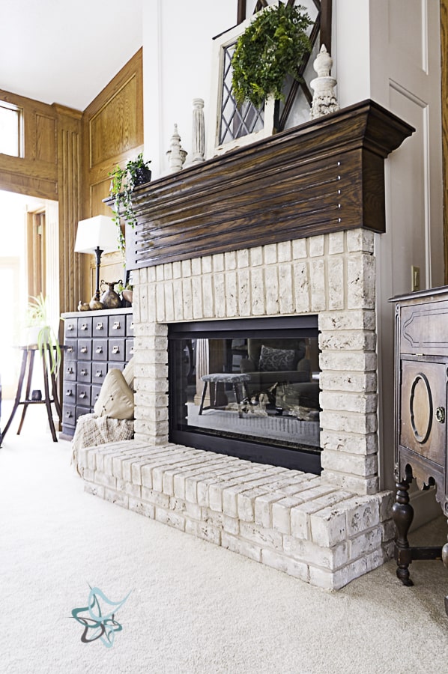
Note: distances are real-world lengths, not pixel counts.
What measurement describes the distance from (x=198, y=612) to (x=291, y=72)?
204cm

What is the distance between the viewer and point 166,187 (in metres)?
2.66

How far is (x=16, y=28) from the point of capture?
3.86m

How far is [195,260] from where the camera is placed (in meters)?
2.60

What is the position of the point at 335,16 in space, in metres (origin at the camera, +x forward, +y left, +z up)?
(2.04, -0.45, 1.28)

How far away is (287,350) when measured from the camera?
2320 mm

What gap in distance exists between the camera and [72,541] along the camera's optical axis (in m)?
2.03

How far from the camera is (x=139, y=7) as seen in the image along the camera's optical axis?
150 inches

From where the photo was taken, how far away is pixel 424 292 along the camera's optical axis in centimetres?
152

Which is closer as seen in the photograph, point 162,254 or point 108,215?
point 162,254

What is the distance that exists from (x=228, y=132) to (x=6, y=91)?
9.89ft

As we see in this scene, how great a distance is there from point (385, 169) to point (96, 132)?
3.60 meters

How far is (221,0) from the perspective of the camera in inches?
102

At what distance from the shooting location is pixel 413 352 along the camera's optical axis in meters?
1.62

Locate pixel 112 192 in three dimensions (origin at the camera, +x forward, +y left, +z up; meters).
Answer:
(4.12, 0.90, 1.16)

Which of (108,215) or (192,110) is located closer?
(192,110)

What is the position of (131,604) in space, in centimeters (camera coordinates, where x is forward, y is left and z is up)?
(153, 28, -80)

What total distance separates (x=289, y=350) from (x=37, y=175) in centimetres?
349

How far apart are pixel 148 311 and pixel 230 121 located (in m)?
1.10

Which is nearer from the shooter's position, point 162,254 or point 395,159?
point 395,159

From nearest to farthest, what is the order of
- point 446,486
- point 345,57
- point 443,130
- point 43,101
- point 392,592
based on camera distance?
point 446,486 < point 392,592 < point 345,57 < point 443,130 < point 43,101

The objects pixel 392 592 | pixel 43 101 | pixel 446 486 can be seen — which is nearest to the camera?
pixel 446 486

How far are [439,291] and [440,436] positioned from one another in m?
0.41
